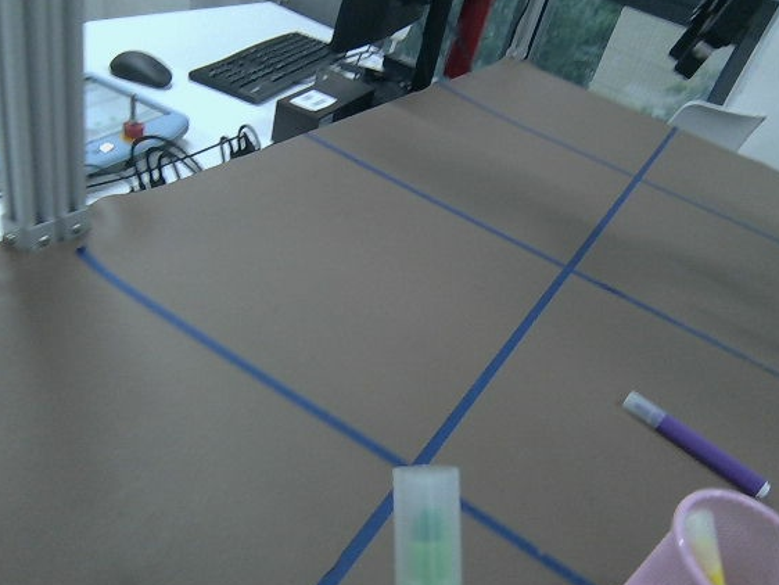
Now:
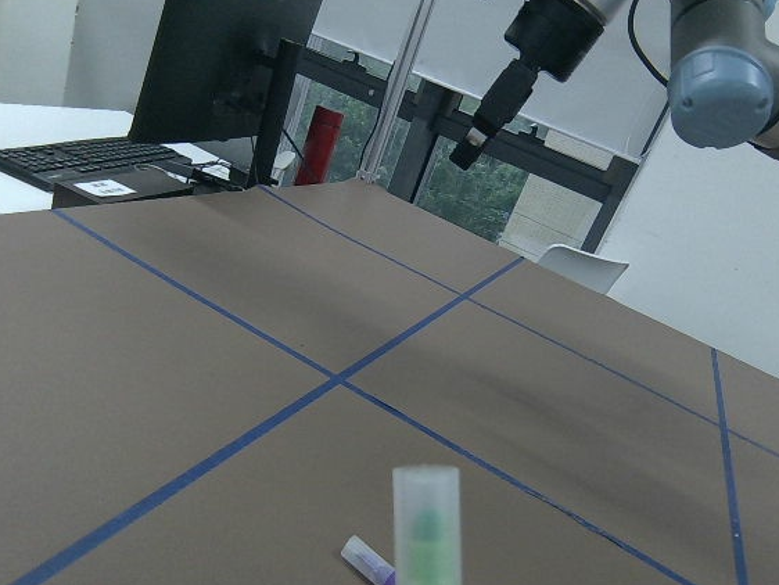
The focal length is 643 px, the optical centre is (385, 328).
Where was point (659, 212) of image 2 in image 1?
out of view
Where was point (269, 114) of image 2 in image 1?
[436, 4]
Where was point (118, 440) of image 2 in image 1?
[452, 328]
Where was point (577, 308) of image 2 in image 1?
[738, 180]
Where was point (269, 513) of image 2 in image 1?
[567, 376]
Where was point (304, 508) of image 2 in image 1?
[587, 372]
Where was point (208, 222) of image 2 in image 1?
[416, 129]
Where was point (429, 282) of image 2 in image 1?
[605, 167]
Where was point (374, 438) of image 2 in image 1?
[614, 317]
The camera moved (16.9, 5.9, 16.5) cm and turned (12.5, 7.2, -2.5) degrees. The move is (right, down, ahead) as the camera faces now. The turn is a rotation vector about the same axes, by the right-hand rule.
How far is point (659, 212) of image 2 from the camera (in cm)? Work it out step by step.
Match in image 1: out of view, so can't triangulate
Depth ≈ 230.3 cm
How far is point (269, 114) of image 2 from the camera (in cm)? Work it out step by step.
Match in image 1: (436, 4)
Lens distortion: small
Corrected for the turn = (436, 4) rotated by (-12.5, -7.2, 2.5) degrees = (364, 166)
Parallax in x = 364 - 269 = 95 px
Pixels from centre = 364 - 385 = -21 px
Depth = (focal length * move right - pixels from centre * move ahead) / parallax = (643 * 16.9 - (-21) * 16.5) / 95 = (10866.7 - (-346.5)) / 95 = 11213.2 / 95 = 118.0 cm
